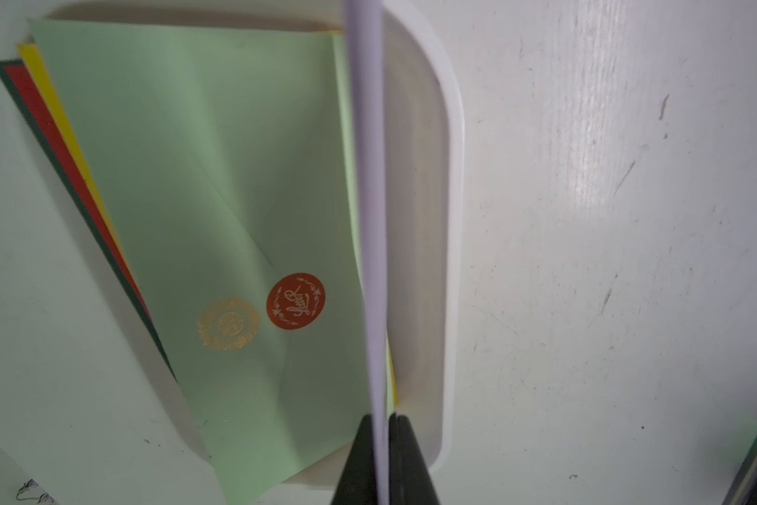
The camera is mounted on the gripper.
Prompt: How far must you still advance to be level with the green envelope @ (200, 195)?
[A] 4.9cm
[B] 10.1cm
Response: [A]

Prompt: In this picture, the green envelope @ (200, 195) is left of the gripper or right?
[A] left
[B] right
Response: [A]

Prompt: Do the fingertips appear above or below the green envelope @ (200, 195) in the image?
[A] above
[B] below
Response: [B]

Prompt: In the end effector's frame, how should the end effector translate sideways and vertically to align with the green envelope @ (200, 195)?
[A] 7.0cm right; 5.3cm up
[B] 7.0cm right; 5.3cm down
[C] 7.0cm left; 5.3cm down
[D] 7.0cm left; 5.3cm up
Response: [D]

